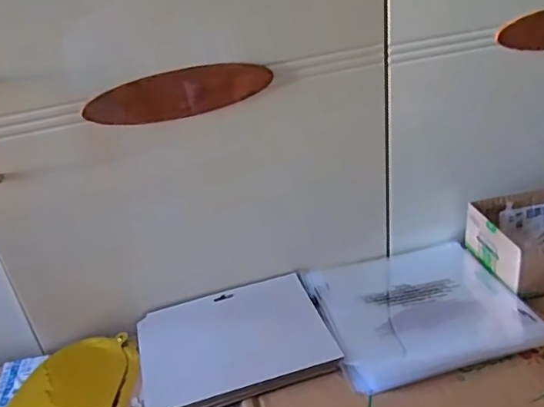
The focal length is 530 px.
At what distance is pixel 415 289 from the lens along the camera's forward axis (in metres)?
0.650

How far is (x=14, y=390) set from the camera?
23.46 inches

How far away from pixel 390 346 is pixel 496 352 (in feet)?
0.360

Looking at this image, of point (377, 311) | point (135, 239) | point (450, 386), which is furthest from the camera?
point (135, 239)

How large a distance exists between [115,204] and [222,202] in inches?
5.56

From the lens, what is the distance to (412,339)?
58.0cm

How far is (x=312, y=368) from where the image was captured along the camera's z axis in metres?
0.562

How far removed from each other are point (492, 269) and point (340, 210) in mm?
207

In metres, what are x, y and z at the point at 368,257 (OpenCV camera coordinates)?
(0.133, 0.075, 0.738)

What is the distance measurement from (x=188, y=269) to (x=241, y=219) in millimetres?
98

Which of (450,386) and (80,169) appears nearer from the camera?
(450,386)

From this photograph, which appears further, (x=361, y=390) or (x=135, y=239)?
(x=135, y=239)

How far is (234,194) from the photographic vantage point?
0.730 meters

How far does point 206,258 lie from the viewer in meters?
0.724

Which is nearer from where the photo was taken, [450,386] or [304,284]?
[450,386]

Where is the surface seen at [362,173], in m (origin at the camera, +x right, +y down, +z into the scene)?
(0.122, -0.041, 0.720)

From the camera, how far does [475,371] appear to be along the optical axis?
545 millimetres

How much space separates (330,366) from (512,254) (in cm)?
24.7

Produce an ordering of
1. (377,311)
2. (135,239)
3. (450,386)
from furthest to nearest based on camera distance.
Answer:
(135,239), (377,311), (450,386)

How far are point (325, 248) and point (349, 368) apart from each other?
0.217 meters

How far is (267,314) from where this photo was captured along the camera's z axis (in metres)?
0.640

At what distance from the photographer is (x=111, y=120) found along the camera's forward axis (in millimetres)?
553

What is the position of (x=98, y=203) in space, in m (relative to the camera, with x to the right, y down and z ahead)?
(-0.211, 0.000, 0.652)
